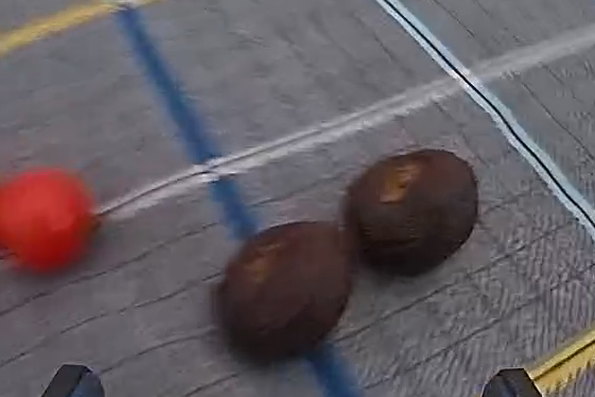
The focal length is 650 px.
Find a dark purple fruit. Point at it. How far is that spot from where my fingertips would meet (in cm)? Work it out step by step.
Where the fingertips would meet: at (288, 372), depth: about 13.1 cm
Dark purple fruit: at (284, 291), depth: about 16.5 cm
Forward = object depth - fingertip depth = 16.5 - 13.1 = 3.4 cm
Right of the fingertips: about -0.1 cm
Down from the fingertips: about -1.2 cm
Total distance = sqrt(forward^2 + right^2 + down^2) = sqrt(3.4^2 + (-0.1)^2 + (-1.2)^2) = 3.6 cm
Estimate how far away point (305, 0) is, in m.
0.28
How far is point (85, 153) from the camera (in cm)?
22.6
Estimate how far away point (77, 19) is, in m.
0.27
